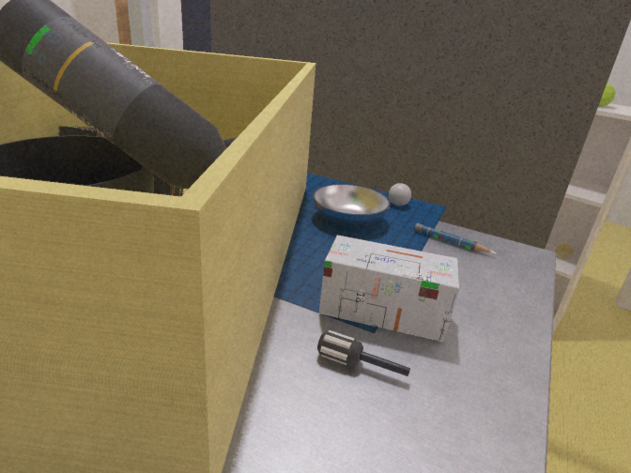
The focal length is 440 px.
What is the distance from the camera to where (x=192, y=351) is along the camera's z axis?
234 millimetres

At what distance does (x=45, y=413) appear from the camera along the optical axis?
268 millimetres

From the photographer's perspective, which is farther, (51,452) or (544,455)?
(544,455)

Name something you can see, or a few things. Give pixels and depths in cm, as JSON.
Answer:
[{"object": "screwdriver", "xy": [353, 352], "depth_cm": 41.4}, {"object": "marker", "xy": [451, 238], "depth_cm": 66.7}, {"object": "bowl", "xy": [350, 204], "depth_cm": 75.3}, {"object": "bottle", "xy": [104, 90], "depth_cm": 46.4}]

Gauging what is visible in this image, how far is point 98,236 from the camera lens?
0.206 metres

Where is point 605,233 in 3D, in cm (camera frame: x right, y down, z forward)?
(161.3, -1.8, 246.7)

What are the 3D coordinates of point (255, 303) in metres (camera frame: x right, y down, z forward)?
(-0.053, 0.059, 0.388)

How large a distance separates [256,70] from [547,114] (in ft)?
1.872

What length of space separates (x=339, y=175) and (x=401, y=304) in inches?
27.85

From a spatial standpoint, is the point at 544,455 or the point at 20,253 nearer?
the point at 20,253

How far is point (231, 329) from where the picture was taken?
11.65 inches

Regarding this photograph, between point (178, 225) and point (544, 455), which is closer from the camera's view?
point (178, 225)

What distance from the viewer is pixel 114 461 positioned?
284 millimetres

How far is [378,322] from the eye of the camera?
0.478 metres

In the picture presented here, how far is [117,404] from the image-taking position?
25.9cm

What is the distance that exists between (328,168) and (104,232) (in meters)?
0.957

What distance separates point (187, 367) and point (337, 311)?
0.262 metres

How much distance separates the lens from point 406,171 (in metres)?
1.044
